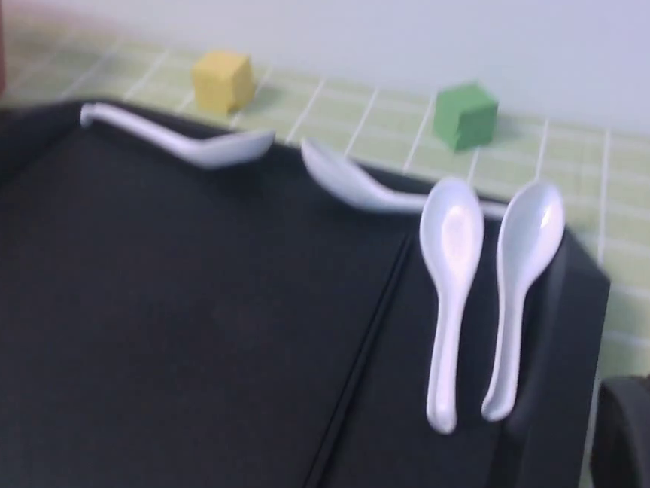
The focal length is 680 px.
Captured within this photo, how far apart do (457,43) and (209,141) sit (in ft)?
0.670

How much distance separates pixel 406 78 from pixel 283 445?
0.331 meters

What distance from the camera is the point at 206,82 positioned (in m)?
0.513

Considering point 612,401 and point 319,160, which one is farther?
point 319,160

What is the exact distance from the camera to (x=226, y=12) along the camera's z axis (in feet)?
1.852

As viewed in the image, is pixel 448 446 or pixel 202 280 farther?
pixel 202 280

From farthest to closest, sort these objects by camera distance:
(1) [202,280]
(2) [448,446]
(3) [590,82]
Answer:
(3) [590,82] → (1) [202,280] → (2) [448,446]

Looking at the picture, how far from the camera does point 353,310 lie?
0.387 meters

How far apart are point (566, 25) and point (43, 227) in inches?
14.95

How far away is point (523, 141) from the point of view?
1.663 feet

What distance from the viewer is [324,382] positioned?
13.87 inches

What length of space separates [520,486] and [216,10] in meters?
0.440

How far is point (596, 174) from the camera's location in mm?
477

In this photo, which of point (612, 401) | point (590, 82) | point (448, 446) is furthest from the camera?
point (590, 82)

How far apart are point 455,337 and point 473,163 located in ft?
0.564

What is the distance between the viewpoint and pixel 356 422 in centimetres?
33.6

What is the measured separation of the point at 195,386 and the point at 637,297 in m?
0.258

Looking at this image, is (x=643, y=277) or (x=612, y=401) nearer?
(x=612, y=401)

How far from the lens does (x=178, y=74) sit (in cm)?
57.4

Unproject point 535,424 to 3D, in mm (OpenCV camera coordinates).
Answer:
(97, 83, 310)

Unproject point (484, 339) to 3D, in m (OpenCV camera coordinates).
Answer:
(0.088, 0.053, 0.371)

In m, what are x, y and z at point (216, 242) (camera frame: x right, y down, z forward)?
(-0.067, -0.001, 0.426)

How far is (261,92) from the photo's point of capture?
556mm
